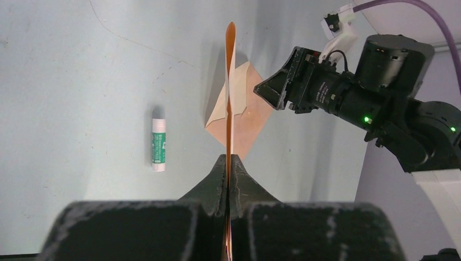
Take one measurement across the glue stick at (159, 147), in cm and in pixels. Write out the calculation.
Physical size ≈ 8.0 cm
Edges: (159, 119), (159, 171)
Apparent size = 171 − 119 = 52 px
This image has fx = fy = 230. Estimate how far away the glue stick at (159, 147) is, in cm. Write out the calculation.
Distance from the camera = focal length × physical size / apparent size = 230 × 8.0 / 52 = 35.4 cm
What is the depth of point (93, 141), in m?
0.318
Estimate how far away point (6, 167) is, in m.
0.268
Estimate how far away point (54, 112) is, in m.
0.289
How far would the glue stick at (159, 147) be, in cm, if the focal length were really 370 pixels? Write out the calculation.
Distance from the camera = focal length × physical size / apparent size = 370 × 8.0 / 52 = 56.9 cm
